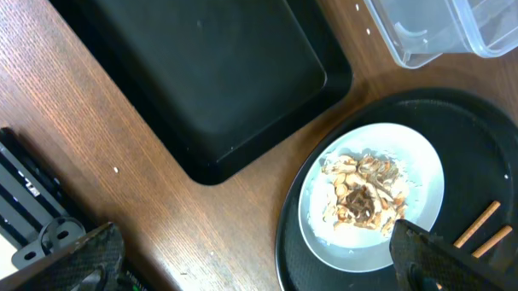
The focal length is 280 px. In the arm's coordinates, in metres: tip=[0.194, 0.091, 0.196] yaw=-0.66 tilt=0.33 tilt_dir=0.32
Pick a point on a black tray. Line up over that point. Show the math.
Black tray: pixel (474, 136)
Where the gripper would land: (222, 133)
Gap right in the image: about 0.322 m
Gap up in the image: about -0.009 m
Image right, in the arm's axes = (cos(yaw), sin(yaw)) = (cos(-0.66), sin(-0.66)) = (0.790, -0.613)
Image up, in the arm's axes = (-sin(yaw), cos(yaw)) = (0.613, 0.790)
Move = gap right * image right + gap up * image up = 0.322 * (0.790, -0.613) + (-0.009) * (0.613, 0.790) = (0.249, -0.204) m
Goal = tip + move = (0.194, 0.091) + (0.249, -0.204) = (0.443, -0.113) m
Distance to move = sqrt(0.249^2 + (-0.204)^2) = 0.322 m
Lined up to begin with (within 0.02 m)? 0.322 >= 0.02, so no
